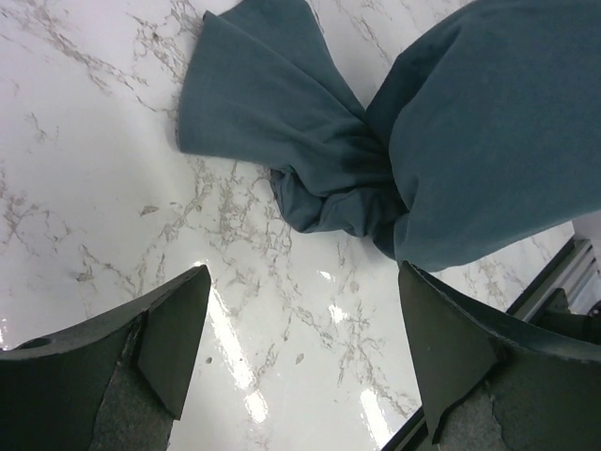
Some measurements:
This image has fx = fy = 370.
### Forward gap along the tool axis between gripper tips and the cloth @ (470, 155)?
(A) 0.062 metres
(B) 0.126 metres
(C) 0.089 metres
B

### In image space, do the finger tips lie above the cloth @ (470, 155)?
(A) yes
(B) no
B

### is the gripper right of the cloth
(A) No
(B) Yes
A

